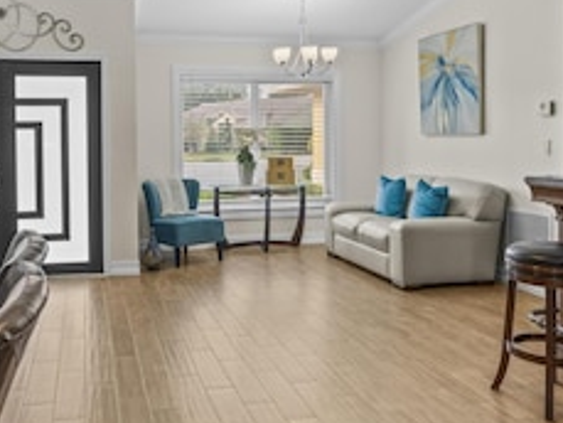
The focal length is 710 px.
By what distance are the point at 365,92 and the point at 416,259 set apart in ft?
10.1

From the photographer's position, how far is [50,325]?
15.2 ft

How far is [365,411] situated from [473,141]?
3.85 metres

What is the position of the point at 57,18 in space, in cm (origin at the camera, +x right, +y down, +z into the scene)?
(-196, -168, 593)

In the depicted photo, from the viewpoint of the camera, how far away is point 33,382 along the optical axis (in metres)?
3.58

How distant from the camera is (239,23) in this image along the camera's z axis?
738cm

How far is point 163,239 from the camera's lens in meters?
6.76

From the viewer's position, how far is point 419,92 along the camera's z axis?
7.47 m

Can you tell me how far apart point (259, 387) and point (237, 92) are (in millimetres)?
4964

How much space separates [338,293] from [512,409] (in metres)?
2.45

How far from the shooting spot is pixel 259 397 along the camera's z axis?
3.46 meters

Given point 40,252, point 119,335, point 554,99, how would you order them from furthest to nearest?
point 554,99 > point 119,335 > point 40,252

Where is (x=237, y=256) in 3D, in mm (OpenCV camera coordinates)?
(-487, 456, 7441)

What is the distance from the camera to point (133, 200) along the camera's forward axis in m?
6.35

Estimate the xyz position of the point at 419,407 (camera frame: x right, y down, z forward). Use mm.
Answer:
(608, 877, 3388)

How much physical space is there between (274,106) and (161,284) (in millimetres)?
2959

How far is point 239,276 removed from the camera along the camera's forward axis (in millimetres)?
6431

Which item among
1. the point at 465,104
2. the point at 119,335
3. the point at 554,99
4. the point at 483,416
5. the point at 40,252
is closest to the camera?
the point at 40,252

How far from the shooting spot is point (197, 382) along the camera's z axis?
3636 mm

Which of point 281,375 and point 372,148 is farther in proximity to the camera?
point 372,148

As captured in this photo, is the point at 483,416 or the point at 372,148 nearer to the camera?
the point at 483,416

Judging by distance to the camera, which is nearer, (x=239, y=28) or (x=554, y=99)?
(x=554, y=99)

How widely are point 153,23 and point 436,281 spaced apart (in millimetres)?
3826
